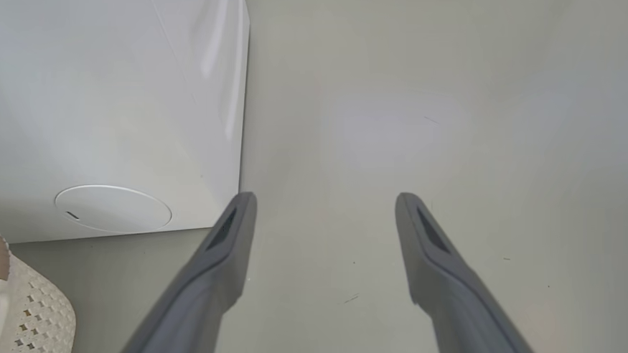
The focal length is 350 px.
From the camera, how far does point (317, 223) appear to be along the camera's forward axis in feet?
1.42

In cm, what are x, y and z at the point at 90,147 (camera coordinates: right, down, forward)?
(-17.9, -2.3, 27.9)

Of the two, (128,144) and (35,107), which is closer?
(35,107)

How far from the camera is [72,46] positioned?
0.652 ft

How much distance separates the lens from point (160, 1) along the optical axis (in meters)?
0.23

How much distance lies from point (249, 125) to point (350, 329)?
0.991 ft

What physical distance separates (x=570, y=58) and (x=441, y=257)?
0.65m

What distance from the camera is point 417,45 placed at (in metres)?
0.58

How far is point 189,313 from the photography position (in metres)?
0.07

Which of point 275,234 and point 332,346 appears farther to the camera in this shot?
point 275,234

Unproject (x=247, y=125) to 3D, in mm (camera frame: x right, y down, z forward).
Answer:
(-96, -75, 514)

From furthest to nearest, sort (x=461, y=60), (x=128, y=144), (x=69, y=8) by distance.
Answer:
(x=461, y=60) → (x=128, y=144) → (x=69, y=8)

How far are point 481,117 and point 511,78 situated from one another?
102 millimetres

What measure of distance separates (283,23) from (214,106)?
1.181 ft

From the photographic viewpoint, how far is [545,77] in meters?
0.53

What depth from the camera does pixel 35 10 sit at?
0.18m

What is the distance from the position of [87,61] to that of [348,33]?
19.23 inches

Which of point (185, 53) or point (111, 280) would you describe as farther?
point (111, 280)

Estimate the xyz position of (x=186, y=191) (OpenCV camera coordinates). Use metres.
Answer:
(-0.125, 0.015, 0.350)

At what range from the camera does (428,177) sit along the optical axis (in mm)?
452

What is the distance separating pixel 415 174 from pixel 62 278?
17.50 inches

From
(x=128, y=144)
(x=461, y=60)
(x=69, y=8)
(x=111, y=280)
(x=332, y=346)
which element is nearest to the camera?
(x=69, y=8)
